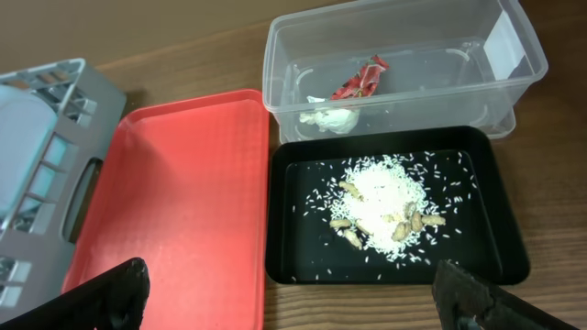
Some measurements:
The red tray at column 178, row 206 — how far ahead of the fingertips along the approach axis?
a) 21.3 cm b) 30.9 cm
b

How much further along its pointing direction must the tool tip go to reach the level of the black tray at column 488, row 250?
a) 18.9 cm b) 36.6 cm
a

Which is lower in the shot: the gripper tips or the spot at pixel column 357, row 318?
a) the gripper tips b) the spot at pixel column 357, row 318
b

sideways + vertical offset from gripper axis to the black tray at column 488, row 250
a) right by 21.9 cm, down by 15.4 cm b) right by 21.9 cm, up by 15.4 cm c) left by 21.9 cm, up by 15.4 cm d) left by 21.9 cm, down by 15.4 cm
a

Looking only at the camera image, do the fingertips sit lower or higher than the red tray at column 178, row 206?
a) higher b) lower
b

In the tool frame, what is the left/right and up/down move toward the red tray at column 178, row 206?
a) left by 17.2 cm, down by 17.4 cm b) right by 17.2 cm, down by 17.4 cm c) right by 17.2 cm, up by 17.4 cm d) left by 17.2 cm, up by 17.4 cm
a

